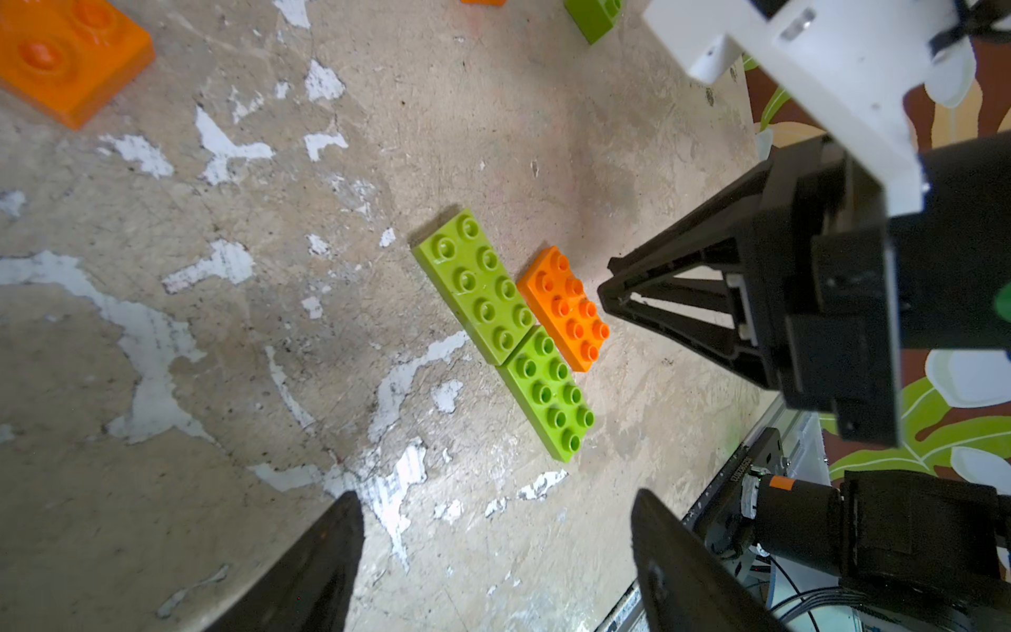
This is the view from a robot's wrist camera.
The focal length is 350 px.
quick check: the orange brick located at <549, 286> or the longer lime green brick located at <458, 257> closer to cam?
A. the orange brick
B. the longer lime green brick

B.

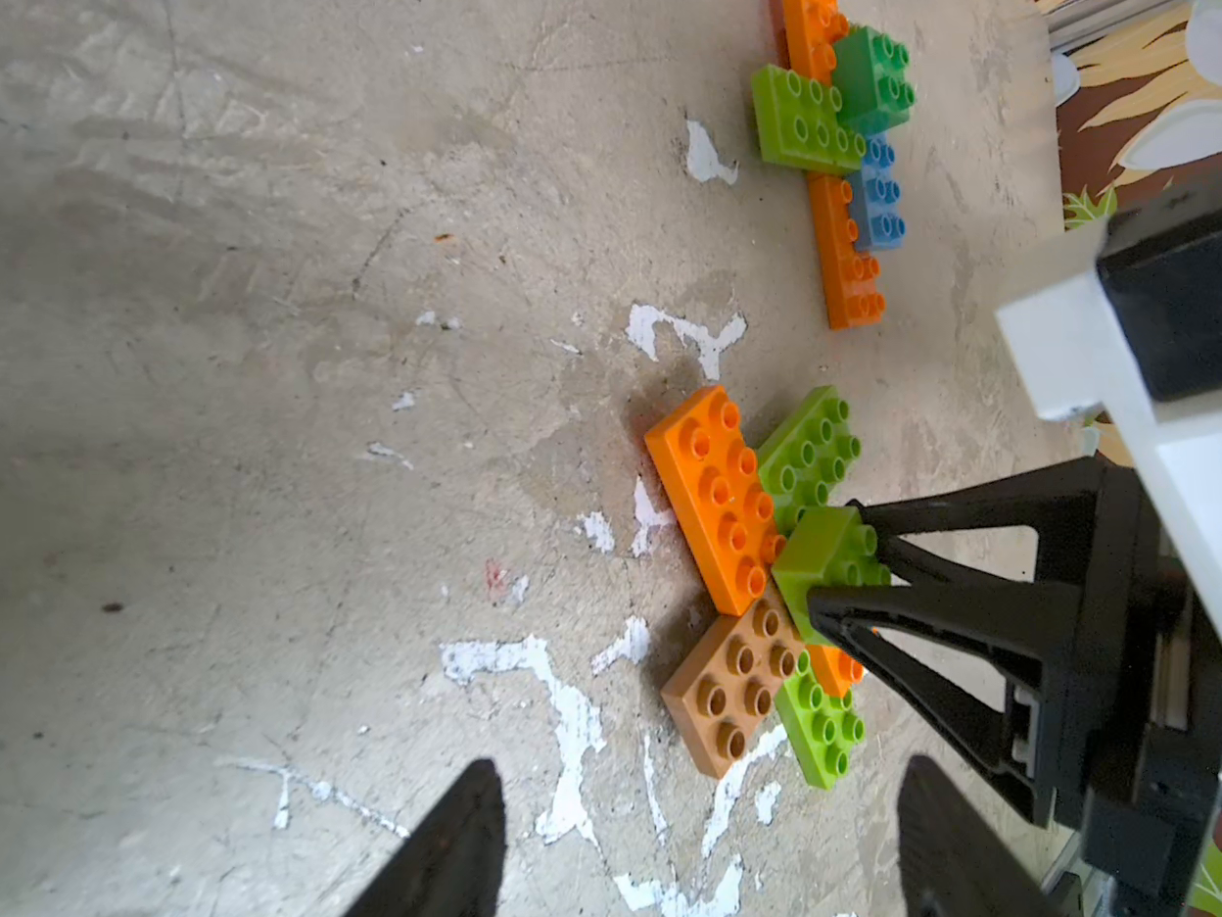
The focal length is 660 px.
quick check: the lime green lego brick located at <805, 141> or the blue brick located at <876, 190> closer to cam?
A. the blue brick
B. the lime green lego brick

B.

